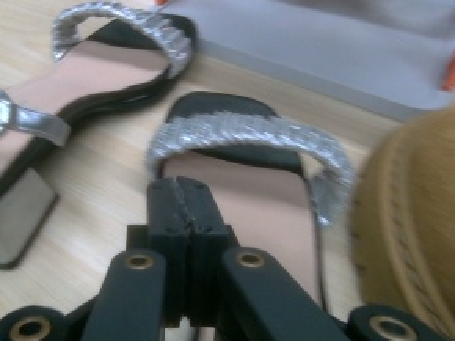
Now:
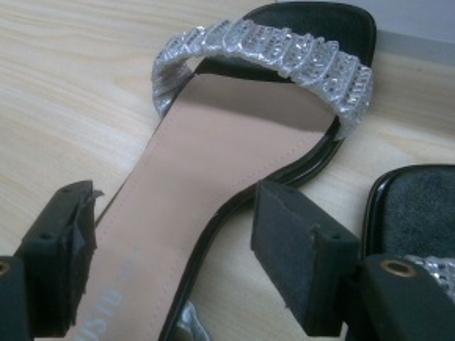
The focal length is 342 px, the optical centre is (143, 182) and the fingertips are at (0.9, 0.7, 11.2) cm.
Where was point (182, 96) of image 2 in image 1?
[73, 51]
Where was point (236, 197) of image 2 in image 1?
[99, 95]
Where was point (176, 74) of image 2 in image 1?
[70, 34]
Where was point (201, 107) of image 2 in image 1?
[86, 56]
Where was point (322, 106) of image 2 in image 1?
[163, 58]
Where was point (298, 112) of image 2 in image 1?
[148, 61]
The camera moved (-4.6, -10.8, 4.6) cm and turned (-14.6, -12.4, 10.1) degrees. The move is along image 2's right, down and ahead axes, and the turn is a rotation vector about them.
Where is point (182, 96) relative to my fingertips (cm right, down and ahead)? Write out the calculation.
In image 1: (73, 51)
Lens distortion: small
Corrected for the turn = (73, 51) rotated by (14.6, 12.4, -10.1) degrees = (111, -46)
Disparity in y = -46 − 96 = -142 px
Pixels from centre = -46 − 182 = -228 px
Depth = (focal length × move down − pixels from centre × move ahead) ÷ disparity = (342 × (-10.8) − (-228) × 4.6) ÷ (-142) = (-3693.6 − (-1048.8)) ÷ (-142) = -2644.8 ÷ (-142) = 18.6 cm
Right of the camera = (x − centre x) × depth ÷ focal length = (182 − 143) × 18.6 ÷ 342 = 2.1 cm
Down from the camera = (y − centre y) × depth ÷ focal length = (96 − 182) × 18.6 ÷ 342 = -4.7 cm
Offset = (right, down, depth) − fingertips = (2.1, -4.7, 18.6) − (0.9, 0.7, 11.2) = (1.2, -5.4, 7.4) cm
Would closing now pinch that exact spot? no
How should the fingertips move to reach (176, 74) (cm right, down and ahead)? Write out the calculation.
In image 1: (70, 34)
Lens distortion: small
Corrected for the turn = (70, 34) rotated by (14.6, 12.4, -10.1) degrees = (104, -66)
Disparity in y = -66 − 74 = -140 px
Pixels from centre = -66 − 182 = -248 px
Depth = (focal length × move down − pixels from centre × move ahead) ÷ disparity = (342 × (-10.8) − (-248) × 4.6) ÷ (-140) = (-3693.6 − (-1140.8)) ÷ (-140) = -2552.8 ÷ (-140) = 18.2 cm
Right of the camera = (x − centre x) × depth ÷ focal length = (176 − 143) × 18.2 ÷ 342 = 1.8 cm
Down from the camera = (y − centre y) × depth ÷ focal length = (74 − 182) × 18.2 ÷ 342 = -5.7 cm
Offset = (right, down, depth) − fingertips = (1.8, -5.7, 18.2) − (0.9, 0.7, 11.2) = (0.9, -6.4, 7.0) cm
Would closing now pinch that exact spot? no
